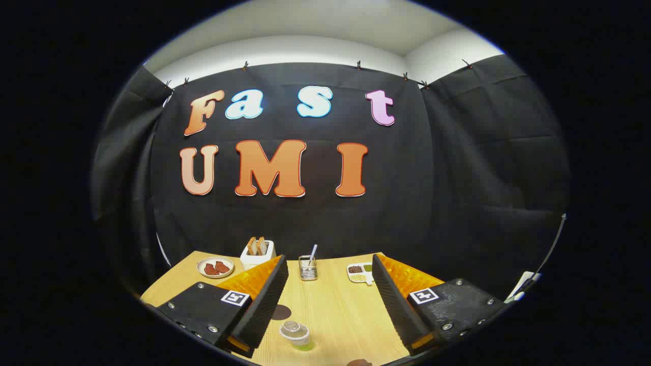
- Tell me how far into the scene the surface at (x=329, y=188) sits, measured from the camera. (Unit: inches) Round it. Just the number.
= 31
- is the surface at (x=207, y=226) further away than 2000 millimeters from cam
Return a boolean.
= False
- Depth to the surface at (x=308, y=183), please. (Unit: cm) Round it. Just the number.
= 76
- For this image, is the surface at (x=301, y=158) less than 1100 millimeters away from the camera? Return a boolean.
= True
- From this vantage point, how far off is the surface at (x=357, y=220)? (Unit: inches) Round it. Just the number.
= 32
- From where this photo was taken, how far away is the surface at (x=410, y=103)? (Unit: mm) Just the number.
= 893
